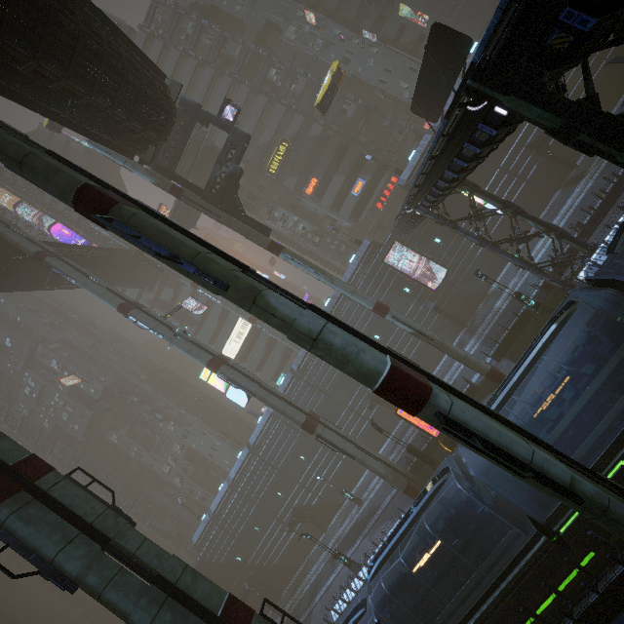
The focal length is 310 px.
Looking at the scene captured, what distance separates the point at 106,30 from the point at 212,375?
22.2m

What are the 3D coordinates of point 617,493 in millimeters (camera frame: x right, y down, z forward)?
(7428, 4419, 7582)

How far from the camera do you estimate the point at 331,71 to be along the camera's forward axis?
28.9 m

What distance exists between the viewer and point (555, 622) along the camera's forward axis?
38.4 feet

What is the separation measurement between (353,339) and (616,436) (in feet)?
32.4

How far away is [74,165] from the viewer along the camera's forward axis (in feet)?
29.8

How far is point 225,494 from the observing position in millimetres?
41812

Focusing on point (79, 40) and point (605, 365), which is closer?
point (605, 365)

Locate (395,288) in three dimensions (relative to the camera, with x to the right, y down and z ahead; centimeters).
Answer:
(915, -262, 3425)

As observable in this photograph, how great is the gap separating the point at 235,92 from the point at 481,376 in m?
48.3

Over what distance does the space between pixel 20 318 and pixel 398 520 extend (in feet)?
247

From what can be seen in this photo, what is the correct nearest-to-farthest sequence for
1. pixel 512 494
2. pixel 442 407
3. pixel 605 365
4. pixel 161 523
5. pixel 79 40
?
pixel 442 407 → pixel 605 365 → pixel 512 494 → pixel 79 40 → pixel 161 523

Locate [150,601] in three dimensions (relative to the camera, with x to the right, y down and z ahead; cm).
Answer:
(-506, 907, 979)

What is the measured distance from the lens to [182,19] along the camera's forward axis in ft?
156

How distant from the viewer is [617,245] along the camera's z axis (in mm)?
10586

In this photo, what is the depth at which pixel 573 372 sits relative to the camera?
465 inches

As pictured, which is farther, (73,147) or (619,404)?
(73,147)

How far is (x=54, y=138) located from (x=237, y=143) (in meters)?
56.1

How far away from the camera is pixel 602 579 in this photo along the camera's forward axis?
9820 mm

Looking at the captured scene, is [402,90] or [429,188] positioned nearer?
[429,188]

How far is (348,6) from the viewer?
146 ft

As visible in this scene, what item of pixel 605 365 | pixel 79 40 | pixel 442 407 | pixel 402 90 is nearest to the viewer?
pixel 442 407

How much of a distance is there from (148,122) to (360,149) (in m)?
30.2
